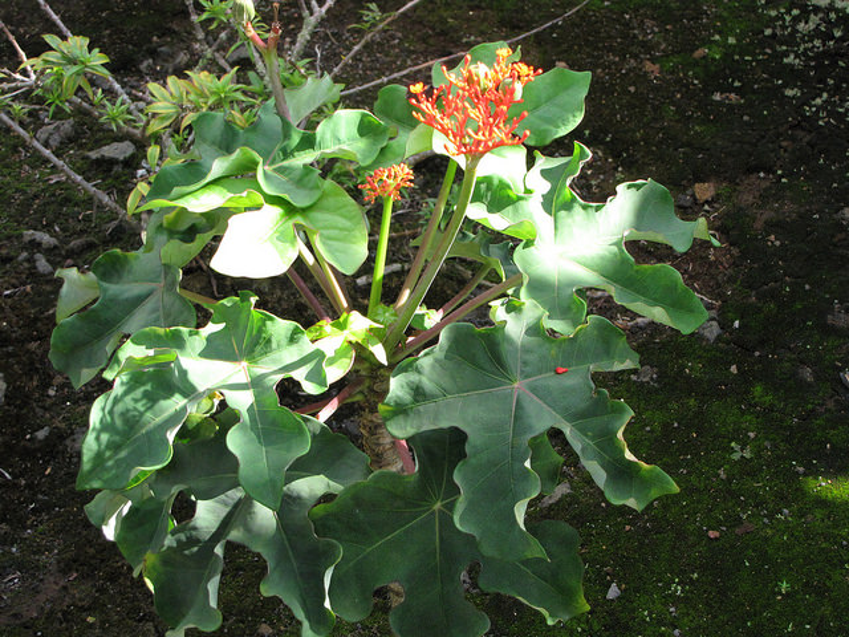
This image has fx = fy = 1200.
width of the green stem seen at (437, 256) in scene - 0.8cm
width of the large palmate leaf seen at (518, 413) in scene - 18.1cm
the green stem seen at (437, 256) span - 14.6cm
